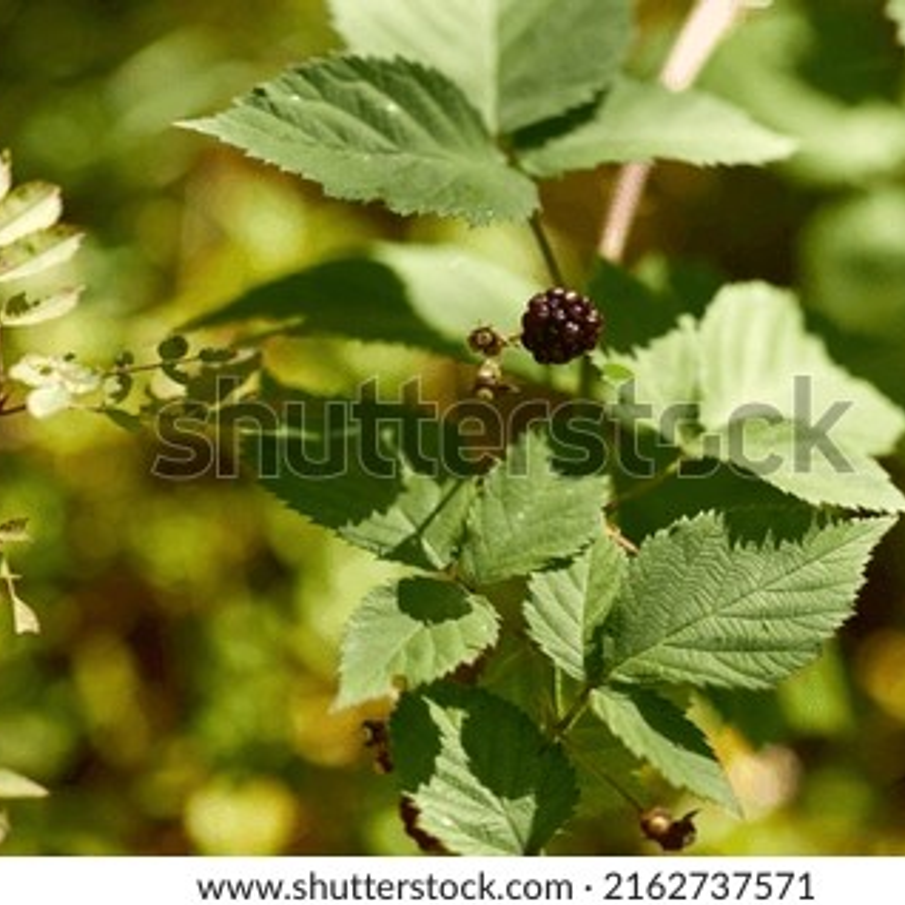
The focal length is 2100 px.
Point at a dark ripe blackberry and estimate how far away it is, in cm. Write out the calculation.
Position in the image: (559, 325)
Edge pixels: (522, 340), (599, 314)
Span in the image = sqrt((599 - 522)**2 + (340 - 314)**2) = 81 px
Actual span ~ 1.4 cm
Depth = focal length * actual span / span in the image = 2100 * 1.4 / 81 = 36.3 cm
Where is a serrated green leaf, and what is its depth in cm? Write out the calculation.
Position in the image: (379, 138)
Edge pixels: (186, 123), (536, 189)
Span in the image = sqrt((536 - 186)**2 + (189 - 123)**2) = 356 px
Actual span ~ 6.7 cm
Depth = focal length * actual span / span in the image = 2100 * 6.7 / 356 = 39.5 cm
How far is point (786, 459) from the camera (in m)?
0.395
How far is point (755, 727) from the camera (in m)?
0.443
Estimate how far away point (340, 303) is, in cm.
45.5
